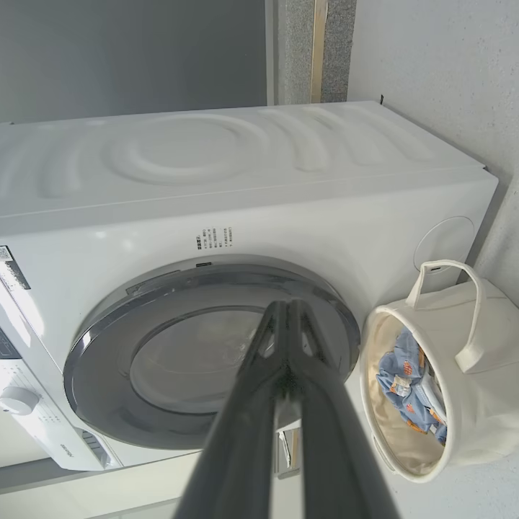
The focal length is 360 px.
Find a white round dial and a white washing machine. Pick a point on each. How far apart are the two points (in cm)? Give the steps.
White round dial: pixel (17, 401), depth ≈ 52.1 cm
White washing machine: pixel (94, 254), depth ≈ 39.4 cm
Offset in the image plane ≈ 28.8 cm
Depth offset = 52.1 - 39.4 = 12.7 cm
Straight-line distance = sqrt(offset in the image plane^2 + depth offset^2) = sqrt(28.8^2 + 12.7^2) = 31.5 cm
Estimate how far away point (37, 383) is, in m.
0.52
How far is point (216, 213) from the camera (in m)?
0.39
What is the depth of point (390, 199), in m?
0.42
